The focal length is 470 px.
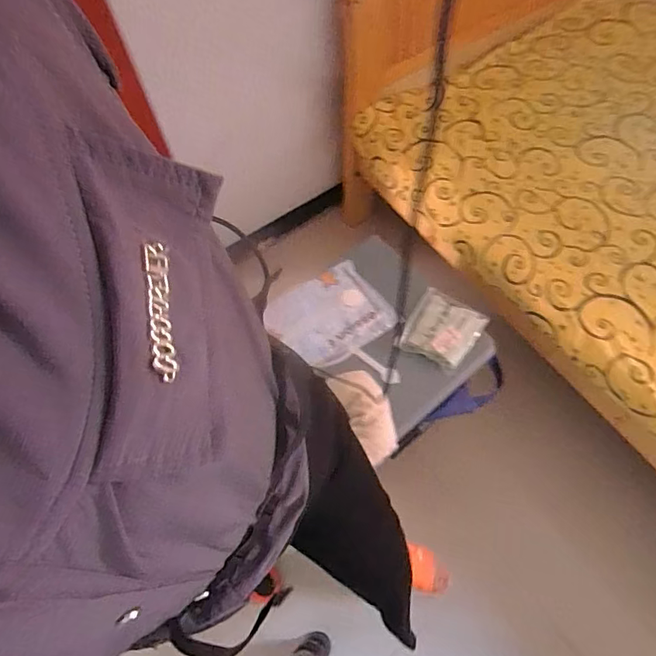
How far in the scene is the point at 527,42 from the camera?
1.367 metres

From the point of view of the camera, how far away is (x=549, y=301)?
1.017 m

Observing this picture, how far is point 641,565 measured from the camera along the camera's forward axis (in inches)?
43.33

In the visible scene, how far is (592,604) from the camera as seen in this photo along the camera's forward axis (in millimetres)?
1121

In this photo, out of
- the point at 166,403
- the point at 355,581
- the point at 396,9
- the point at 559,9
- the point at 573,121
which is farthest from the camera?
the point at 559,9

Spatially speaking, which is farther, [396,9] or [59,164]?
[396,9]

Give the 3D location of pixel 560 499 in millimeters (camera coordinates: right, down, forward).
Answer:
(610, 449, 1225)

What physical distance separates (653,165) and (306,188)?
37.10 inches

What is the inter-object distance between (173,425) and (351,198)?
1.443 meters

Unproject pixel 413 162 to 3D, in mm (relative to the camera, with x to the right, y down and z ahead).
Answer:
(216, -419, 1183)

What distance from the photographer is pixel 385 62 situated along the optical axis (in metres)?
1.216

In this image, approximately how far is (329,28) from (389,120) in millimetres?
258

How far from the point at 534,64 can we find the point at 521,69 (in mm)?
53

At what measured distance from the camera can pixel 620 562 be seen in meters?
1.124

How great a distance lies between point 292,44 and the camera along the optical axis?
3.718 ft

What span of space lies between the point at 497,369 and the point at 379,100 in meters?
0.805

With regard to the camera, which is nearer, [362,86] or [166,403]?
[166,403]

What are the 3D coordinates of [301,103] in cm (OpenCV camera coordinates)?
(-7.0, -60.6, 126.1)

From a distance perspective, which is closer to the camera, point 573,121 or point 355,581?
point 355,581

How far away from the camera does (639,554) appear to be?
110.7 centimetres

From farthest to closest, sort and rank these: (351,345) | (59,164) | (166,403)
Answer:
(351,345)
(166,403)
(59,164)

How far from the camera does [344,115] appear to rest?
1.301 meters

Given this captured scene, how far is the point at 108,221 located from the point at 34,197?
0.021 meters
